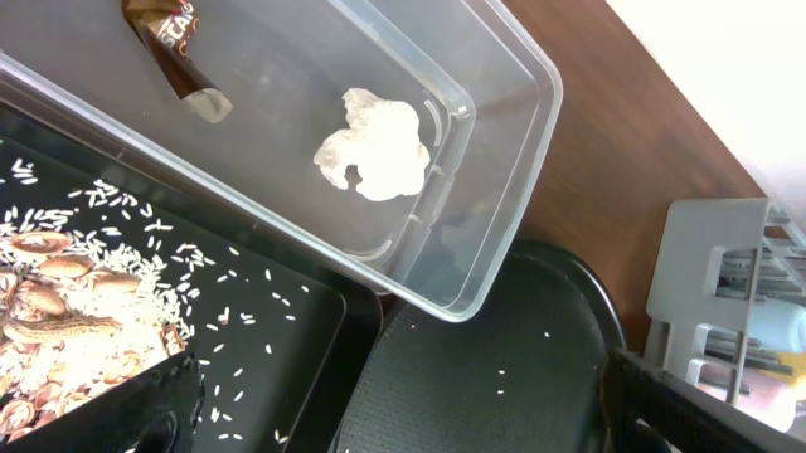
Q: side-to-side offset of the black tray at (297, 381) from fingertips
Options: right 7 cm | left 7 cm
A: left 7 cm
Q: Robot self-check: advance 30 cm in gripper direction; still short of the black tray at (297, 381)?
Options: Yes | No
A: No
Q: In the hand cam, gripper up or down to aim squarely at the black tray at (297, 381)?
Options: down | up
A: down
